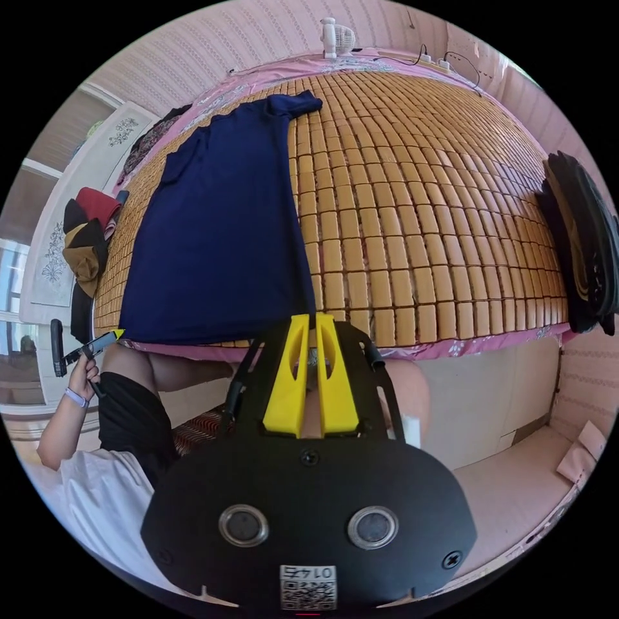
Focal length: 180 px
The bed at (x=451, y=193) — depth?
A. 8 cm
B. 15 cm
B
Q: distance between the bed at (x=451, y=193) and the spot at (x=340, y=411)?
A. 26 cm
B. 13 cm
A
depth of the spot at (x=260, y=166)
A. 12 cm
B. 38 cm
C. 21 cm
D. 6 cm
C
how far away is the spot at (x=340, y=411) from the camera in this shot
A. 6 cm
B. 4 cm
A
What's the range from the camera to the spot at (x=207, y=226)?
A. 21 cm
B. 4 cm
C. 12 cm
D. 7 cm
A
